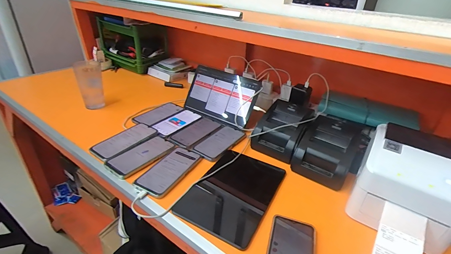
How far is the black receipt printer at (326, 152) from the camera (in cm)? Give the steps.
Edges: (341, 118), (314, 181)
Actual size across the view ≈ 17.3 cm
Apparent size = √((341 − 314)² + (181 − 118)²) = 69 px
Focal length ≈ 240 px
Distance from the camera = focal length × actual size ÷ apparent size = 240 × 17.3 ÷ 69 = 60.2 cm
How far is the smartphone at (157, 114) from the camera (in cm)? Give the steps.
Edges: (135, 123), (177, 105)
Actual size across the view ≈ 15.3 cm
Apparent size = √((177 − 135)² + (123 − 105)²) = 46 px
Distance from the camera = focal length × actual size ÷ apparent size = 240 × 15.3 ÷ 46 = 79.8 cm
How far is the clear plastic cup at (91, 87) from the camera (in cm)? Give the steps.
Edges: (85, 60), (93, 109)
Actual size across the view ≈ 17.1 cm
Apparent size = √((93 − 85)² + (109 − 60)²) = 50 px
Distance from the camera = focal length × actual size ÷ apparent size = 240 × 17.1 ÷ 50 = 82.1 cm
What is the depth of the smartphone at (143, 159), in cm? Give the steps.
Edges: (111, 172), (171, 143)
Actual size across the view ≈ 17.1 cm
Apparent size = √((171 − 111)² + (172 − 143)²) = 67 px
Distance from the camera = focal length × actual size ÷ apparent size = 240 × 17.1 ÷ 67 = 61.3 cm
